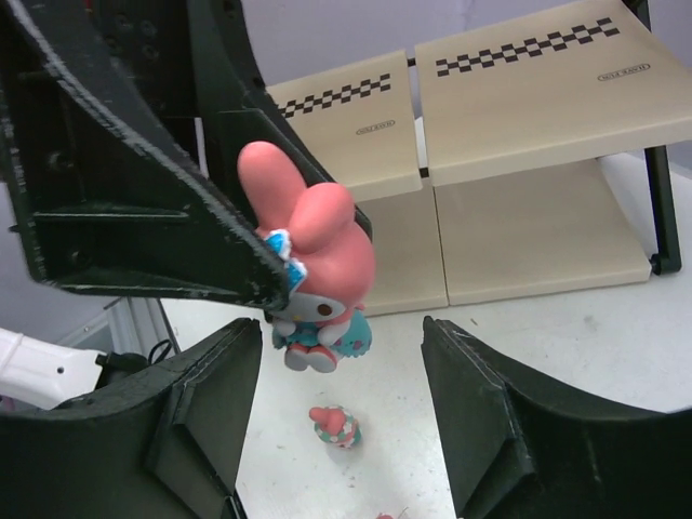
Checking pixel (x=425, y=216) against pixel (x=533, y=372), the farther from the camera turns out to be pixel (x=425, y=216).
In this photo, of pixel (x=486, y=20) and pixel (x=35, y=167), the more distant one is pixel (x=486, y=20).
Along the camera's viewing axis, pixel (x=149, y=50) is 15.9 cm out.
Pixel (x=70, y=451) has a depth from the camera of 4.9 cm.
